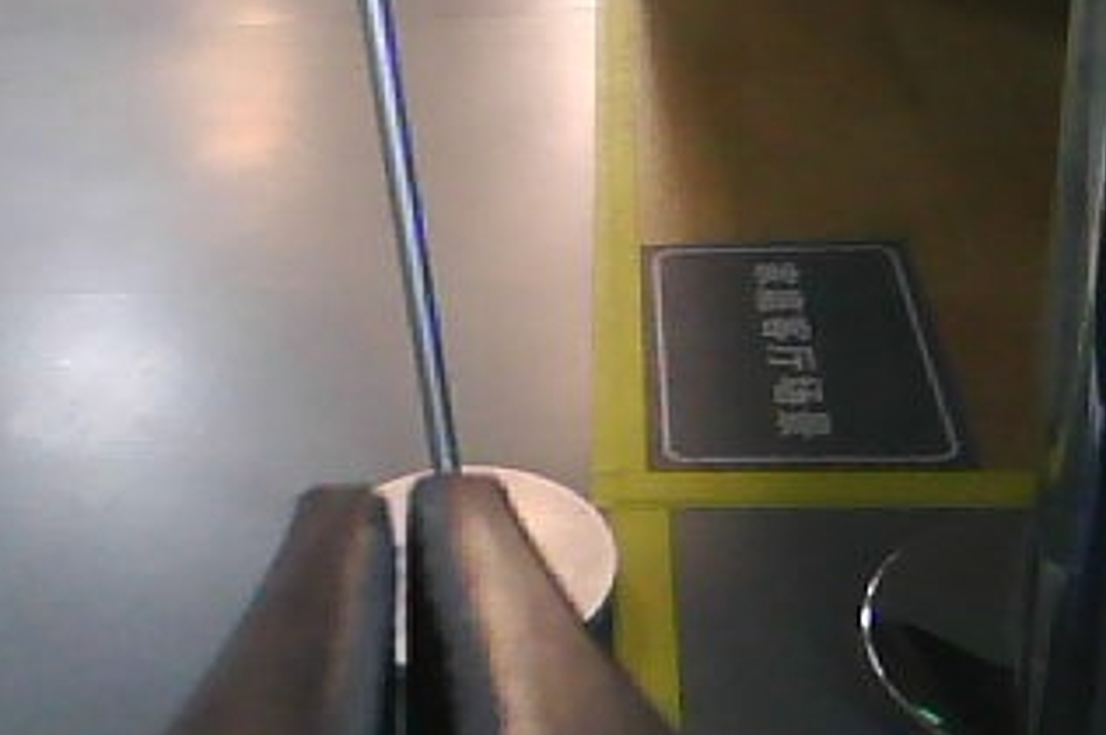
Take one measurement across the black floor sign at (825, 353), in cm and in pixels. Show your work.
True size ≈ 27.6 cm
Edge pixels: (653, 357), (933, 352)
Apparent size = √((933 - 653)² + (357 - 352)²) = 280 px
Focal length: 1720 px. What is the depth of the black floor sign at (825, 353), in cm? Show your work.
Depth = focal length × true size / apparent size = 1720 × 27.6 / 280 = 169.5 cm
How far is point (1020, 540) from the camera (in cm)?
142.0
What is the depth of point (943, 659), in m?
1.33
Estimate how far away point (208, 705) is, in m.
0.09
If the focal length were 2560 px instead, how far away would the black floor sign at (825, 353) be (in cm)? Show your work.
Depth = focal length × true size / apparent size = 2560 × 27.6 / 280 = 252.3 cm
